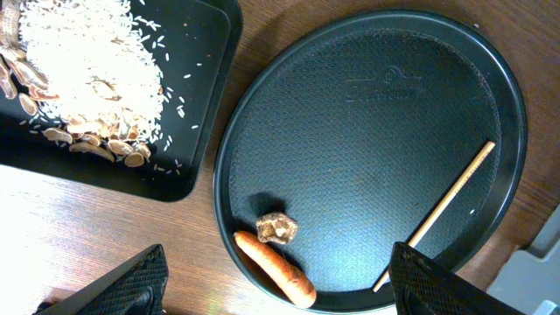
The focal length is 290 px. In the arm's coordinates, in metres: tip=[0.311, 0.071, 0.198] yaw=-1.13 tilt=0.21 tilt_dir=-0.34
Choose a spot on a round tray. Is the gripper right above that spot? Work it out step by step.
Round tray: pixel (372, 110)
Spot straight below the gripper: (249, 130)
Offset right in the picture ≈ 0.132 m
Offset up in the picture ≈ 0.019 m
Picture right, in the arm's axes = (cos(yaw), sin(yaw)) = (cos(-1.13), sin(-1.13)) = (0.427, -0.904)
Picture up, in the arm's axes = (-sin(yaw), cos(yaw)) = (0.904, 0.427)
Move = offset right × picture right + offset up × picture up = 0.132 × (0.427, -0.904) + 0.019 × (0.904, 0.427) = (0.074, -0.111) m
New position = tip + move = (0.311, 0.071) + (0.074, -0.111) = (0.385, -0.040) m
Length of the move = √(0.074² + (-0.111)²) = 0.133 m
Lined up (within 0.02 m)? 0.133 ≥ 0.02, so no
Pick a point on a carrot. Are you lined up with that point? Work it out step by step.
Carrot: pixel (289, 276)
Spot straight below the gripper: (249, 130)
Offset right in the picture ≈ 0.040 m
Offset up in the picture ≈ -0.168 m
Picture right, in the arm's axes = (cos(yaw), sin(yaw)) = (cos(-1.13), sin(-1.13)) = (0.427, -0.904)
Picture up, in the arm's axes = (-sin(yaw), cos(yaw)) = (0.904, 0.427)
Move = offset right × picture right + offset up × picture up = 0.040 × (0.427, -0.904) + (-0.168) × (0.904, 0.427) = (-0.135, -0.108) m
New position = tip + move = (0.311, 0.071) + (-0.135, -0.108) = (0.176, -0.037) m
Length of the move = √((-0.135)² + (-0.108)²) = 0.173 m
Lined up (within 0.02 m)? 0.173 ≥ 0.02, so no
